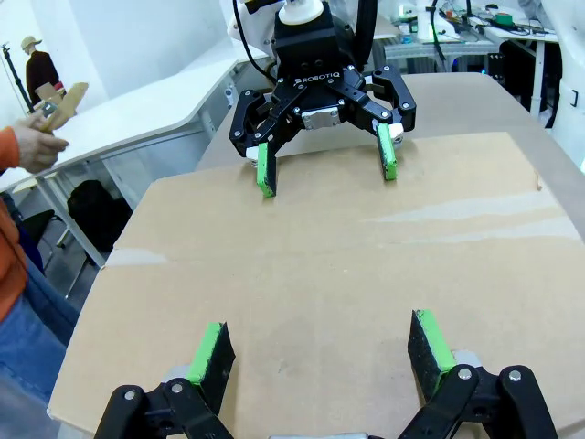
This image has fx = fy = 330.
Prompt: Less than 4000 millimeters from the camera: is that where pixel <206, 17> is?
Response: Yep.

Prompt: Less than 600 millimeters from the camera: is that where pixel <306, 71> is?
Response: Yep.

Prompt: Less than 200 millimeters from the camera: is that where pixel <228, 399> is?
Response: Yep.

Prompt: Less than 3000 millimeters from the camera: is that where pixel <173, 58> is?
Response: Yep.

